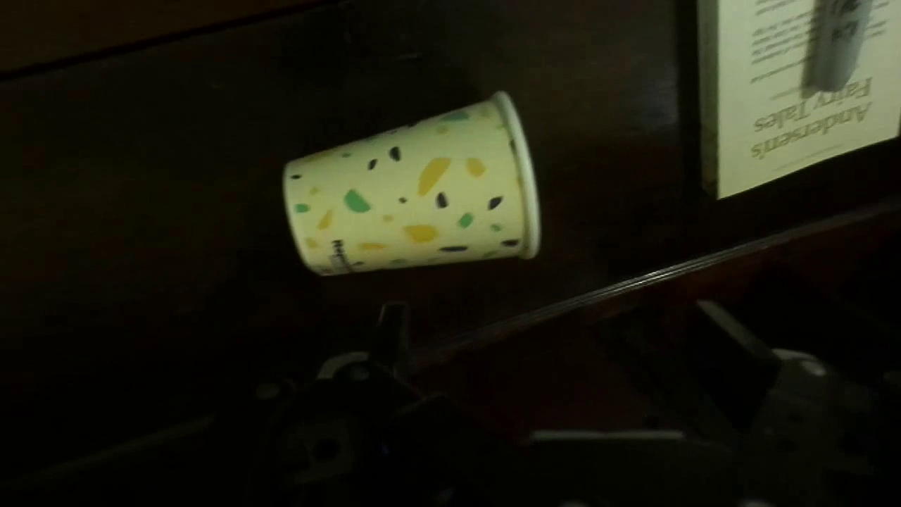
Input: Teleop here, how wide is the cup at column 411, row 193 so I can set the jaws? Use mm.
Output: 64 millimetres
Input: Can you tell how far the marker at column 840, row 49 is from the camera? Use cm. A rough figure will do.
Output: 29 centimetres
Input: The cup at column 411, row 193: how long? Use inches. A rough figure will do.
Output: 4 inches
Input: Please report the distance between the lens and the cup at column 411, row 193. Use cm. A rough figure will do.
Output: 22 centimetres
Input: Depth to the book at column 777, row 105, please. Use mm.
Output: 313 millimetres
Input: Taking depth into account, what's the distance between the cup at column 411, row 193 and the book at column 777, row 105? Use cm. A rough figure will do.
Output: 24 centimetres
